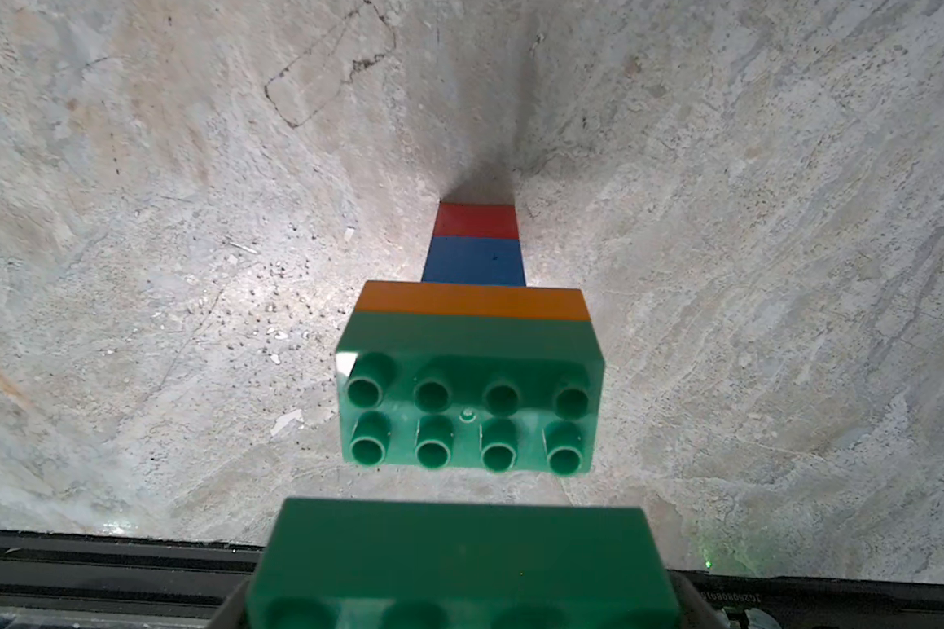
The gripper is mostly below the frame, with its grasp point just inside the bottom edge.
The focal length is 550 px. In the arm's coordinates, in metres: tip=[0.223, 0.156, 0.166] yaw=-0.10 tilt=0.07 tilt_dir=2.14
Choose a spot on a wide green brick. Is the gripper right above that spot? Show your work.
Wide green brick: pixel (475, 392)
Where the gripper would land: (457, 609)
Offset right in the image ≈ 0.003 m
Offset up in the image ≈ 0.013 m
Image right, in the arm's axes = (cos(yaw), sin(yaw)) = (cos(-0.10), sin(-0.10)) = (0.995, -0.100)
Image up, in the arm's axes = (-sin(yaw), cos(yaw)) = (0.100, 0.995)
Move = offset right · image right + offset up · image up = 0.003 · (0.995, -0.100) + 0.013 · (0.100, 0.995) = (0.004, 0.013) m
Goal = tip + move = (0.223, 0.156) + (0.004, 0.013) = (0.227, 0.169) m
Distance to move = √(0.004² + 0.013²) = 0.014 m
Lined up (within 0.02 m)? 0.014 < 0.02, so yes
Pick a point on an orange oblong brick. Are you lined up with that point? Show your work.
Orange oblong brick: pixel (388, 296)
Where the gripper would land: (457, 609)
Offset right in the image ≈ -0.022 m
Offset up in the image ≈ 0.024 m
Image right, in the arm's axes = (cos(yaw), sin(yaw)) = (cos(-0.10), sin(-0.10)) = (0.995, -0.100)
Image up, in the arm's axes = (-sin(yaw), cos(yaw)) = (0.100, 0.995)
Move = offset right · image right + offset up · image up = -0.022 · (0.995, -0.100) + 0.024 · (0.100, 0.995) = (-0.019, 0.026) m
Goal = tip + move = (0.223, 0.156) + (-0.019, 0.026) = (0.204, 0.182) m
Distance to move = √((-0.019)² + 0.026²) = 0.032 m
Lined up (within 0.02 m)? 0.032 ≥ 0.02, so no
